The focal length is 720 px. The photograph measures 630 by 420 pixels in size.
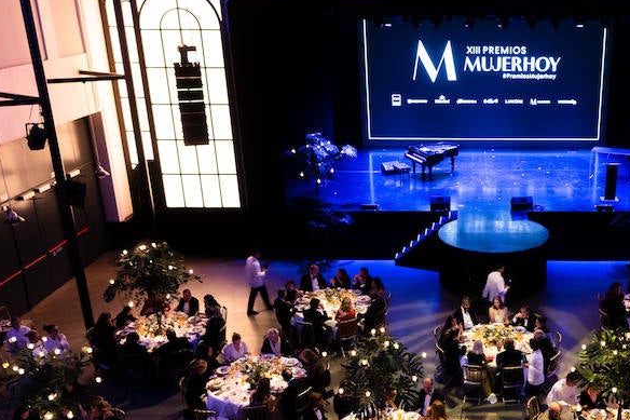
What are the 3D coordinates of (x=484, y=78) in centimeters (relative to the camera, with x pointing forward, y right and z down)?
(2049, 493, -380)

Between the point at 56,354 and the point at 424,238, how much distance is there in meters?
8.74

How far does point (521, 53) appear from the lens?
20.0 m

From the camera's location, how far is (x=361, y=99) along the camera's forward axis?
70.9 feet

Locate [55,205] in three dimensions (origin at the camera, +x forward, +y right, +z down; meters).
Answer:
(16.84, -5.24, -0.03)

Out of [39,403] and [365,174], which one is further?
[365,174]

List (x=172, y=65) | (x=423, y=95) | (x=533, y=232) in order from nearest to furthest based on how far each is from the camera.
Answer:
(x=533, y=232)
(x=172, y=65)
(x=423, y=95)

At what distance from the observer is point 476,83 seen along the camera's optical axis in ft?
67.5

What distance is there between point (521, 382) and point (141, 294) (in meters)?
6.69

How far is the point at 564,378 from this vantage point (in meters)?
9.96

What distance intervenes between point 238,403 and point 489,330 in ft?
13.0

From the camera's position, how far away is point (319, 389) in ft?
35.5

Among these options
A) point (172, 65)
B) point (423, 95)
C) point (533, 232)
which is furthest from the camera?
point (423, 95)

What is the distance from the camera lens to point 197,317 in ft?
43.0

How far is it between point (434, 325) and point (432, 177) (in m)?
6.89

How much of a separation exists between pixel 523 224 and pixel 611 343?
25.8 feet

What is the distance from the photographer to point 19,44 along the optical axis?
1512cm

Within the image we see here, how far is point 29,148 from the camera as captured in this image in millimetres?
14154

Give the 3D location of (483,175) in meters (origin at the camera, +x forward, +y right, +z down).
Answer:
(19.45, 4.67, -0.96)

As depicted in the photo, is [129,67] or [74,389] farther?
[129,67]

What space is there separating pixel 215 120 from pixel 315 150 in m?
2.54

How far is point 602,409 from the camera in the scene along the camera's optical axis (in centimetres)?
879
